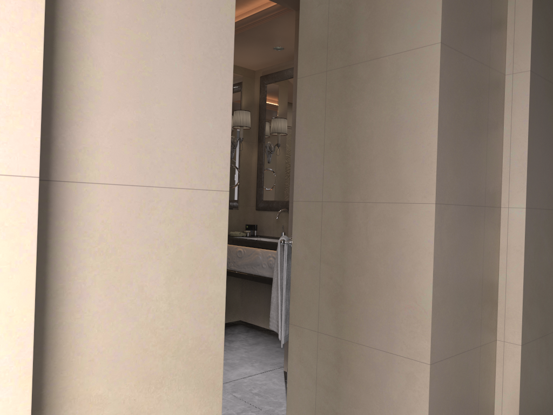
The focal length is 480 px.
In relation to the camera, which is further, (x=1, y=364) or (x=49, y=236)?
(x=49, y=236)

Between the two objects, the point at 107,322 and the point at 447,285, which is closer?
the point at 107,322

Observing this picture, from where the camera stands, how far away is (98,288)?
3.24ft

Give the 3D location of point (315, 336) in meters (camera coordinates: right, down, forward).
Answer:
(0.19, 0.63, 2.34)

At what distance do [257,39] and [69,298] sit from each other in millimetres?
3346

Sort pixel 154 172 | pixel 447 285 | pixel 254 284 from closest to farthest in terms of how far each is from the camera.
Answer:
pixel 154 172
pixel 447 285
pixel 254 284

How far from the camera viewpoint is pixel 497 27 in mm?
2221

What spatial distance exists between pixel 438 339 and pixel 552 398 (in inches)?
42.8

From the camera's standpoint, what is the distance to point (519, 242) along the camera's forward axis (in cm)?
222

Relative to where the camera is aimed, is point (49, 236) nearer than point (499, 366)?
Yes

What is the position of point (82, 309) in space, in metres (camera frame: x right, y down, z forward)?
(-0.39, 0.21, 0.97)

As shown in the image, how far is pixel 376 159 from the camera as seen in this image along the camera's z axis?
2094 mm

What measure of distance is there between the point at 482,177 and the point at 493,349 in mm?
821

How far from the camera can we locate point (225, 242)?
1203 millimetres

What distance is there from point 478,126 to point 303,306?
1.18m

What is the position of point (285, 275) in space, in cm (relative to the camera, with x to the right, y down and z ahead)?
(5, 39, 277)

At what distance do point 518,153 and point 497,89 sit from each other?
0.31 m

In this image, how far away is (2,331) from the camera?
0.77 meters

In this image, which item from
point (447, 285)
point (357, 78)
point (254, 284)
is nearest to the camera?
point (447, 285)

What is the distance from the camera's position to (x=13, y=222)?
2.56ft

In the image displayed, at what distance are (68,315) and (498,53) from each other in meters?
2.15

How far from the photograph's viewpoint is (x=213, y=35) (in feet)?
3.83

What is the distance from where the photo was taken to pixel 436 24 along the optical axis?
74.7 inches
